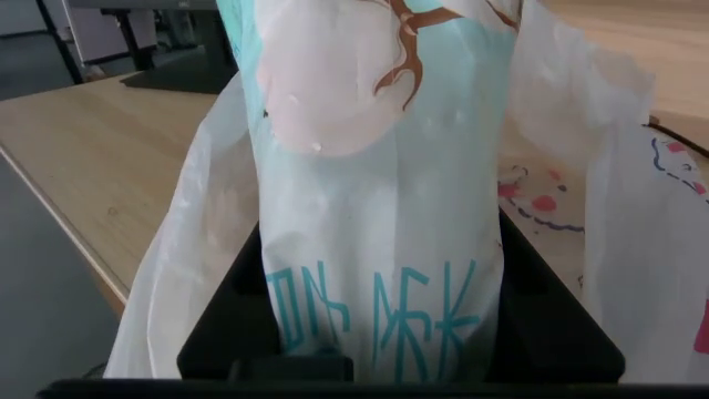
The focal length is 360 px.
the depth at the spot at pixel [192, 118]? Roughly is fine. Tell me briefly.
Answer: Somewhere near 465 millimetres.
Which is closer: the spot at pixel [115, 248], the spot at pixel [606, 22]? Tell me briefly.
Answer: Looks like the spot at pixel [115, 248].
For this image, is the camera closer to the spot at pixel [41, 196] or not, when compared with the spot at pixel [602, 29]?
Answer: Yep.
